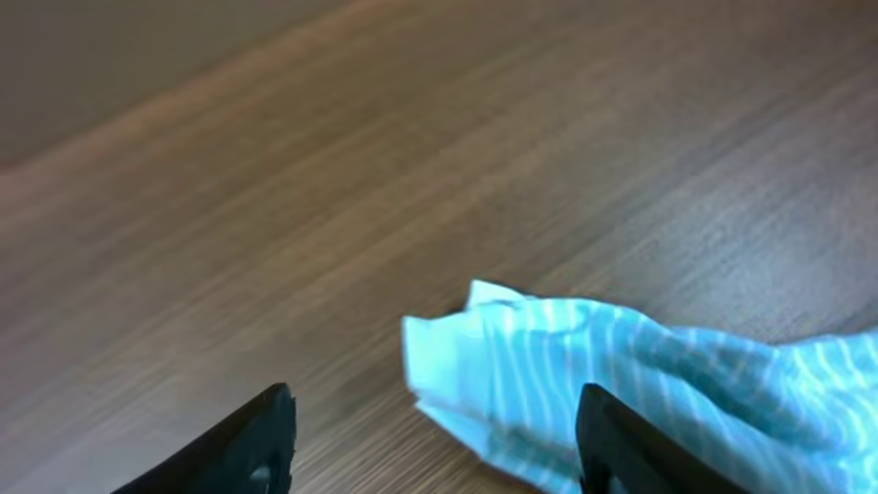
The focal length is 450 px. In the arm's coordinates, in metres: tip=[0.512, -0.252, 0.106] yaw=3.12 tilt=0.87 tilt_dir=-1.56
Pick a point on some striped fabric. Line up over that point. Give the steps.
Striped fabric: pixel (766, 406)
Spot straight below the gripper: (446, 425)
Gap right in the image ≈ 0.131 m
Gap up in the image ≈ 0.007 m
Image right, in the arm's axes = (cos(yaw), sin(yaw)) = (cos(3.12), sin(3.12)) = (-1.000, 0.022)
Image up, in the arm's axes = (-sin(yaw), cos(yaw)) = (-0.022, -1.000)
Move = gap right · image right + gap up · image up = 0.131 · (-1.000, 0.022) + 0.007 · (-0.022, -1.000) = (-0.131, -0.004) m
New position = tip + move = (0.512, -0.252) + (-0.131, -0.004) = (0.381, -0.256) m
Length of the move = √((-0.131)² + (-0.004)²) = 0.131 m
Lined up before moving (within 0.02 m)? 0.131 ≥ 0.02, so no
